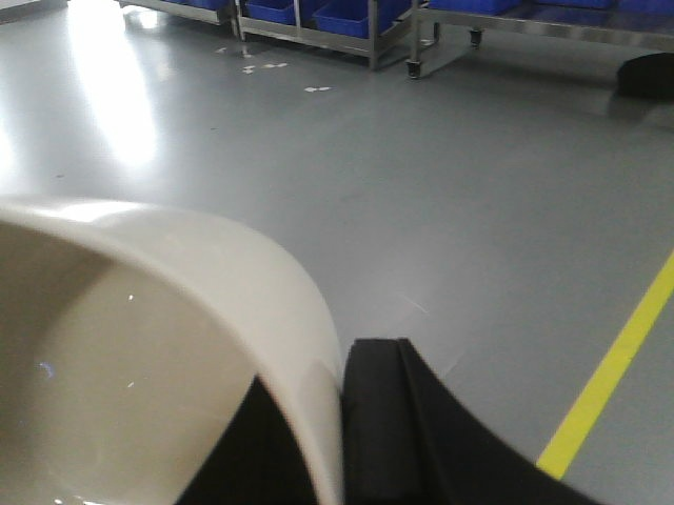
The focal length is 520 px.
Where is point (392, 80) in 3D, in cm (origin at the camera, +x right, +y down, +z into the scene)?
(33.6, -90.1, 302.5)

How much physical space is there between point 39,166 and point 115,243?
275.9 centimetres

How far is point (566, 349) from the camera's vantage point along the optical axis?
1.35m

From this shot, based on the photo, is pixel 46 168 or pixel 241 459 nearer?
pixel 241 459

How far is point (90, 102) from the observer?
10.225 ft

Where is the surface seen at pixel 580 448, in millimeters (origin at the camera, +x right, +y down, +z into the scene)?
(536, 466, 1136)

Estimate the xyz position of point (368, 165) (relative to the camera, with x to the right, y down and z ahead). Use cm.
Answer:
(14.4, -29.8, 222.6)

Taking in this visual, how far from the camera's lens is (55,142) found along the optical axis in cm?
269.1

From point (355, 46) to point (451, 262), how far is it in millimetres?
1969

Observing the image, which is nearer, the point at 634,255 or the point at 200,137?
the point at 634,255

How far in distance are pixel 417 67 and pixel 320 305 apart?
3.03 metres

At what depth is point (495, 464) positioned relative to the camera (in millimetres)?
74

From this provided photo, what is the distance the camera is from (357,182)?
2120 mm

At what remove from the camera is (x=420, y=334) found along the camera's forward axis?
1.42 meters

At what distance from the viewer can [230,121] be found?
107.61 inches

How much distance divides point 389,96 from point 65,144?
5.557 ft

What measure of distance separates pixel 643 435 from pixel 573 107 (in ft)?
5.87

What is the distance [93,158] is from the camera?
8.234ft

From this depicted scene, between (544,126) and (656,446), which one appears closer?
(656,446)

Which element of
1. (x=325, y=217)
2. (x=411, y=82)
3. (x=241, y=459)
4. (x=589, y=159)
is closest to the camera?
(x=241, y=459)

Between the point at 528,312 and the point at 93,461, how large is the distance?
1.43 m

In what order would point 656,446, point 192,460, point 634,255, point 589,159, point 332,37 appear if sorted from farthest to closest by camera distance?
point 332,37 → point 589,159 → point 634,255 → point 656,446 → point 192,460

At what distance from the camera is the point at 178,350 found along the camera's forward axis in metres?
0.17
